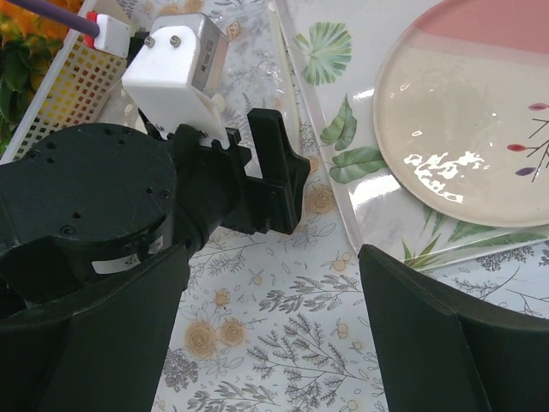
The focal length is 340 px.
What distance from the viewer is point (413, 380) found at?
93 millimetres

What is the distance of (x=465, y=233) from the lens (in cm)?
28.8

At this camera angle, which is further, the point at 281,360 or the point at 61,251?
the point at 281,360

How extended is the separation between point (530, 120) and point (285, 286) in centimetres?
26.1

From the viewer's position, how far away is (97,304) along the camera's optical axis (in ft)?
0.267

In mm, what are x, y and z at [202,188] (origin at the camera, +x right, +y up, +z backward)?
(-46, 14, -217)

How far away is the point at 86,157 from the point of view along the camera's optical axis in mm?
132

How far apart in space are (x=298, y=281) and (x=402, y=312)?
247 mm

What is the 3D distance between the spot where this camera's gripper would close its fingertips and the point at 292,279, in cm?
20.4

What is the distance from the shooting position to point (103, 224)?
122 mm

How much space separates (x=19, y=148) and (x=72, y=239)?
353 mm

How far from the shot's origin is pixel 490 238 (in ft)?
0.919

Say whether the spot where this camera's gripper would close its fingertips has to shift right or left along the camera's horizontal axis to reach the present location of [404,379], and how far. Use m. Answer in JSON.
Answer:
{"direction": "right", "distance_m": 0.040}

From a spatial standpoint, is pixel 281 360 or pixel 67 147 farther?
pixel 281 360

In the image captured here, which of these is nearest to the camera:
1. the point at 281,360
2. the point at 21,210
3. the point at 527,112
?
the point at 21,210

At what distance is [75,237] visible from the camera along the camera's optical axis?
0.117 metres

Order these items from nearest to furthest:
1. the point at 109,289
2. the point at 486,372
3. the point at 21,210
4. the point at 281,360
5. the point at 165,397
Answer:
the point at 486,372, the point at 109,289, the point at 21,210, the point at 281,360, the point at 165,397

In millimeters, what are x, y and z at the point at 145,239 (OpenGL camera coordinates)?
(-52, -12, -134)

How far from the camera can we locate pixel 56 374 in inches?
2.51

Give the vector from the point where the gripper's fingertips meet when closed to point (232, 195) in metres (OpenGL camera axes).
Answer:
(-0.028, 0.029, -0.089)

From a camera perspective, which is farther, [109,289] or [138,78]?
[138,78]

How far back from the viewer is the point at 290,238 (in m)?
0.351

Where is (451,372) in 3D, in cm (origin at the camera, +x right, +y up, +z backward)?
(3.8, -3.5, -7.2)

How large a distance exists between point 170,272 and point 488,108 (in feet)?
0.957

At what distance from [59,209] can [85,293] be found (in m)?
0.045

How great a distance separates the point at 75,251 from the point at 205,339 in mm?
281

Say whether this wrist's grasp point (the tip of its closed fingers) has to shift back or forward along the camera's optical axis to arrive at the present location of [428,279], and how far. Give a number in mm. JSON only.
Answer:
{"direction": "back", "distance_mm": 43}
